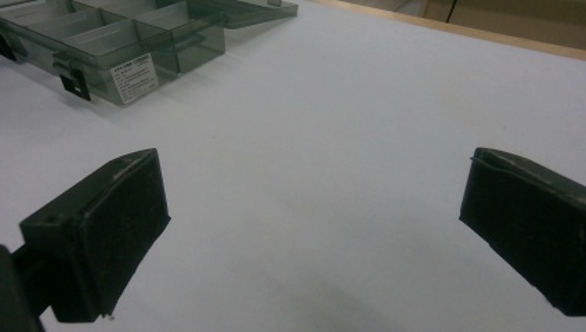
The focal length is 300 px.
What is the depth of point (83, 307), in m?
0.057
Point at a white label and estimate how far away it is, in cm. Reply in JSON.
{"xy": [133, 74], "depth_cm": 22.8}
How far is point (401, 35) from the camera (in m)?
0.356
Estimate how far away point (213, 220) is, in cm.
16.3
